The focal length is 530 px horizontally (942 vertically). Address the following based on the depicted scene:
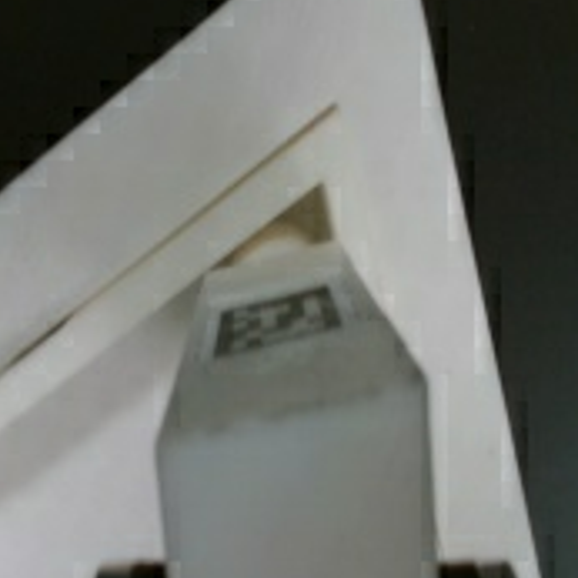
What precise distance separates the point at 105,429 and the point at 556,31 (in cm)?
13.5

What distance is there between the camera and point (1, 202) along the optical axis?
11.5 cm

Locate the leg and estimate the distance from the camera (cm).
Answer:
(295, 449), 5.8 cm

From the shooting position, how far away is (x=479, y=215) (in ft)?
0.48

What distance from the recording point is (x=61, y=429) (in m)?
0.15

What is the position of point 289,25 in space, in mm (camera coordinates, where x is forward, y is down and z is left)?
(112, -31, 0)

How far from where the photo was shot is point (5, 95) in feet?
0.46

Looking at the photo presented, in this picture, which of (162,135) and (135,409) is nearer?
(162,135)

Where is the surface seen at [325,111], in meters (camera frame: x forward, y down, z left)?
(0.114, -0.021, -0.008)

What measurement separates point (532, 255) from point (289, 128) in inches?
2.97

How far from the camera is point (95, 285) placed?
11.8 centimetres

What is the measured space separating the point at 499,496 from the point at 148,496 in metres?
0.09

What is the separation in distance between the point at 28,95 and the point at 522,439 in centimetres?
14.7

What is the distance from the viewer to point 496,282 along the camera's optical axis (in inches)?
5.84

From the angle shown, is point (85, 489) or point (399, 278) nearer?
point (399, 278)

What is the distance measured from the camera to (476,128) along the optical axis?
0.14 m

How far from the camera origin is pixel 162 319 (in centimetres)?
14.4
